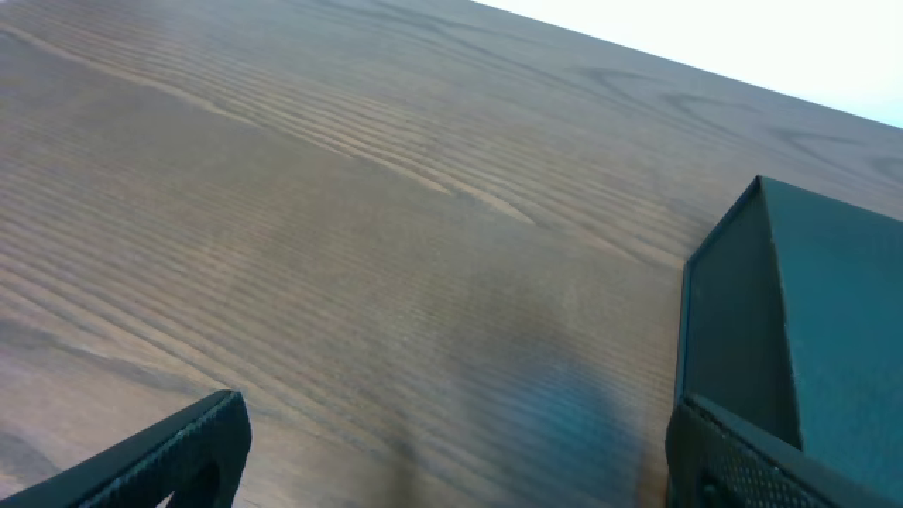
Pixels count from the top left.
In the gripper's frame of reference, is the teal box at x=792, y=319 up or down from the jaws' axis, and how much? down: 30 mm
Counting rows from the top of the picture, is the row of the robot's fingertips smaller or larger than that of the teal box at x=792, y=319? larger
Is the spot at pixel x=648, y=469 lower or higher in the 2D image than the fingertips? lower
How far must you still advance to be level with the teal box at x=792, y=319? 80 mm
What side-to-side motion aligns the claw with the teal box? right: 134 mm
